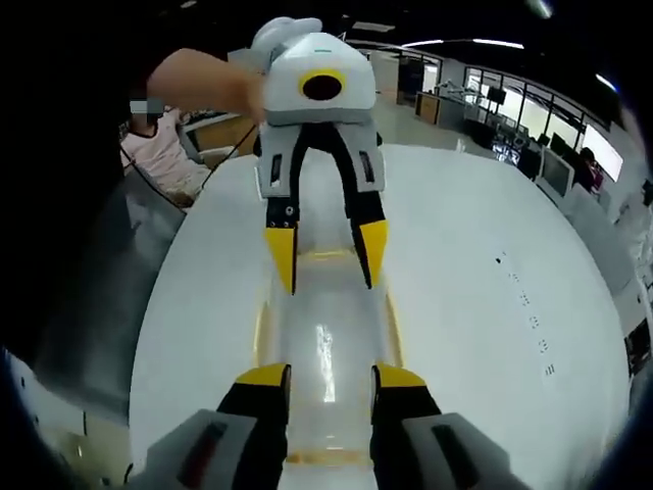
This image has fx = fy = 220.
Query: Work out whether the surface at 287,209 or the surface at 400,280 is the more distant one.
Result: The surface at 400,280
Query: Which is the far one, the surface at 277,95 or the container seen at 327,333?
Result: The container seen at 327,333
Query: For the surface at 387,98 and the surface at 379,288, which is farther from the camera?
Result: The surface at 387,98
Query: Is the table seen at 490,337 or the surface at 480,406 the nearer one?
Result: The surface at 480,406
